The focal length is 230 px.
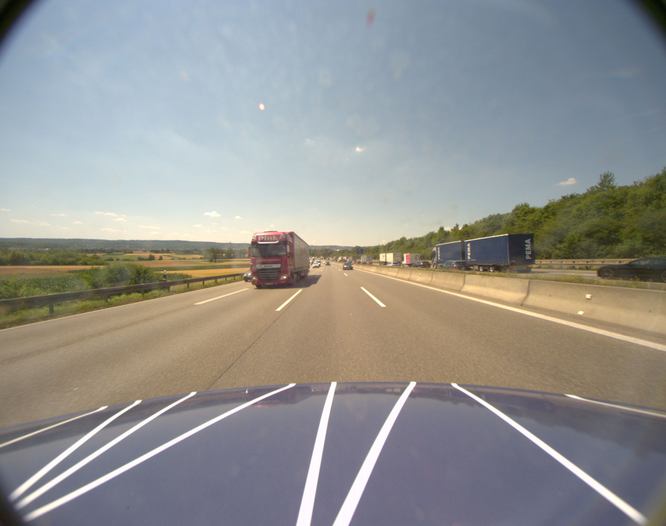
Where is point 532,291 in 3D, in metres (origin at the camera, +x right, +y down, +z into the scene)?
(5.96, 0.77, 7.02)

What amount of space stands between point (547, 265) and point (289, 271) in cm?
3169

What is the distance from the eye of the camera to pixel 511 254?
2323cm

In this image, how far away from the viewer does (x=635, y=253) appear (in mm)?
28659

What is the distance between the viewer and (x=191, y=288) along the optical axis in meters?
17.3

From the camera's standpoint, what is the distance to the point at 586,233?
34.1 meters

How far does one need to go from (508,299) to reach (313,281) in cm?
1459

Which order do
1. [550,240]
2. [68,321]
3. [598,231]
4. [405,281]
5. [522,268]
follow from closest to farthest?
[68,321]
[405,281]
[522,268]
[598,231]
[550,240]

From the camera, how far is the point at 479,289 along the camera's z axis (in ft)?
31.3

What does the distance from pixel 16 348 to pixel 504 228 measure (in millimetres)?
69079

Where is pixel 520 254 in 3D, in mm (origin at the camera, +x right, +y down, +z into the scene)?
(18399, -1082, 23150)

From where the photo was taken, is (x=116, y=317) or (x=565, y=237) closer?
(x=116, y=317)

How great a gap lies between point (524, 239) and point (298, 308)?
25.2 metres

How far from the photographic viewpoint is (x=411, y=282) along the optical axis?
1676 centimetres

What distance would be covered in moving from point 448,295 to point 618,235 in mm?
37560

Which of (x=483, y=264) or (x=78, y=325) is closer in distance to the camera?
(x=78, y=325)

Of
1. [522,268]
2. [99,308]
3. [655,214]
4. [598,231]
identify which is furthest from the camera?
[598,231]

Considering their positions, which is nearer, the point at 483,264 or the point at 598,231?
the point at 483,264

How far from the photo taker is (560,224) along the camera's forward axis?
38322mm

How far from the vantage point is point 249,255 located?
51.0 feet

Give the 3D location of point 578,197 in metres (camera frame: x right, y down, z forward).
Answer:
(53.44, -14.98, 51.24)

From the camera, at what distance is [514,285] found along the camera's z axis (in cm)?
775

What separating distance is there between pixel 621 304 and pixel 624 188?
51459 millimetres
